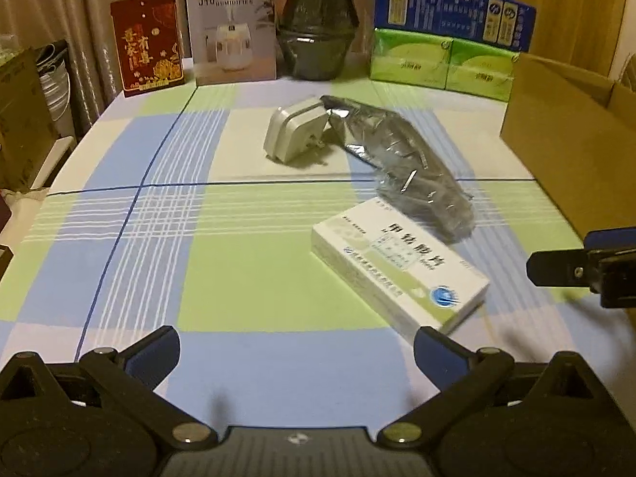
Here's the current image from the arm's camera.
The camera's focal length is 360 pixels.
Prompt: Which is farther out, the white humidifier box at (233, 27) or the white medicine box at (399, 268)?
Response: white humidifier box

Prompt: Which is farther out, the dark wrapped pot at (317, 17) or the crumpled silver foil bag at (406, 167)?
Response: dark wrapped pot

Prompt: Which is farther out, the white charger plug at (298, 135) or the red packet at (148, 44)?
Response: red packet

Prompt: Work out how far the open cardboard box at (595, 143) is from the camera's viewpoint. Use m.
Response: 0.244

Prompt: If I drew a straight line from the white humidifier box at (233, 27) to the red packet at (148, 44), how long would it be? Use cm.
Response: 13.1

